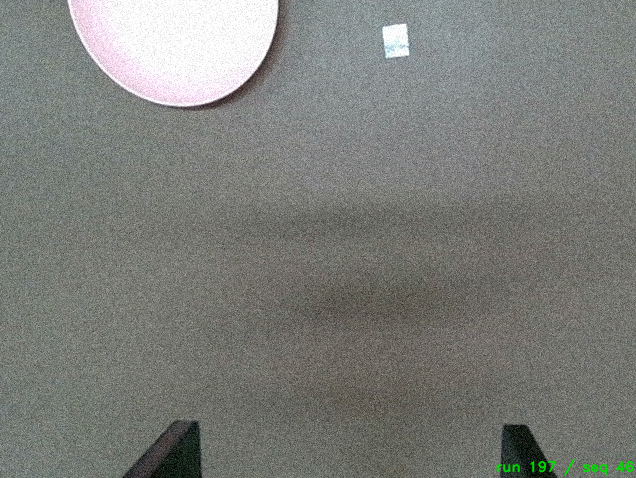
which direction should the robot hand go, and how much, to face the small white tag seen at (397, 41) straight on To center the small white tag seen at (397, 41) on the tool axis, the gripper moves 22mm right and 229mm up.
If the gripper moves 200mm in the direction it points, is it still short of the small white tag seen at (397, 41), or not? Yep
